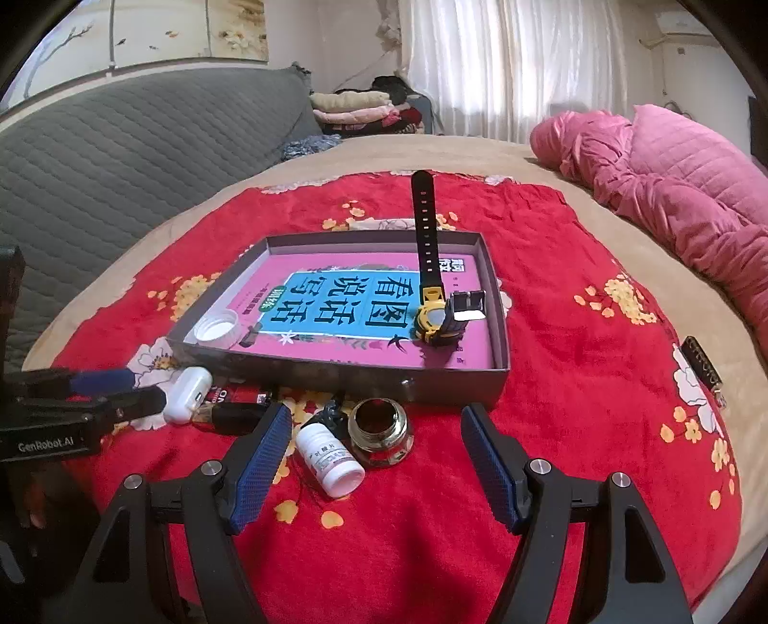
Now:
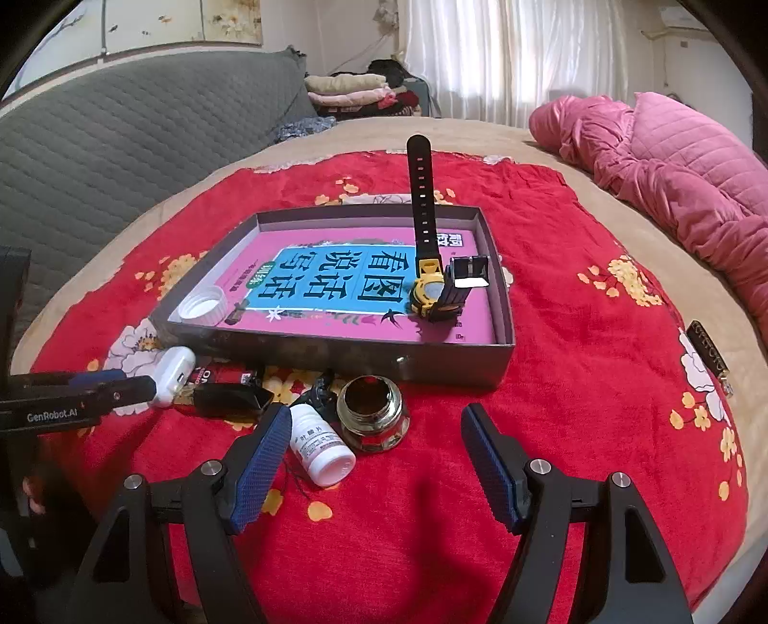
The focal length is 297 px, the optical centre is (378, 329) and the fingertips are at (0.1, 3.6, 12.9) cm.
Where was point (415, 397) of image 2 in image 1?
[419, 417]
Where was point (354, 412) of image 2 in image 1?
[363, 430]
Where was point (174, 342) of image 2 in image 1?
[190, 362]
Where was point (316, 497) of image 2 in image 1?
[329, 507]
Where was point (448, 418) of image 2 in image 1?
[449, 436]
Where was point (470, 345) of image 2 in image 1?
[469, 370]
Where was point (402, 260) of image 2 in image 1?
[407, 286]
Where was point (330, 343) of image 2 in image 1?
[340, 367]
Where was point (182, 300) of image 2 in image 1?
[197, 322]
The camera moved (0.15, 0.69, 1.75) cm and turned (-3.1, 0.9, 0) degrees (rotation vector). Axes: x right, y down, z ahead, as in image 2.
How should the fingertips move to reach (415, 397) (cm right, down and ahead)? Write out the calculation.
Same point in image 1: (419, 417)
Lens distortion: small
Without the rotation = (419, 417) rotated by (3.1, -0.9, 0) degrees = (414, 400)
Parallax in y = 400 - 397 = 3 px, too small to triangulate
Depth by eye ~ 18.6 cm
Right of the camera ~ 2.4 cm
Down from the camera ~ 4.4 cm
Offset = (right, down, depth) - fingertips = (2.4, 4.4, 18.6) - (0.1, 3.6, 12.9) = (2.3, 0.8, 5.7) cm
Between the fingers? no
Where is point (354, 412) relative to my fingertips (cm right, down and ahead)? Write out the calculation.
Same point in image 1: (363, 430)
Lens distortion: small
Without the rotation = (363, 430) rotated by (3.1, -0.9, 0) degrees = (359, 412)
Parallax in x = 359 - 354 = 5 px, too small to triangulate
Depth by eye ~ 15.0 cm
Right of the camera = (x - centre x) * depth / focal length = (354 - 378) * 15.0 / 297 = -1.2 cm
Down from the camera = (y - centre y) * depth / focal length = (412 - 329) * 15.0 / 297 = 4.2 cm
Offset = (right, down, depth) - fingertips = (-1.2, 4.2, 15.0) - (0.1, 3.6, 12.9) = (-1.3, 0.6, 2.1) cm
Between the fingers? no
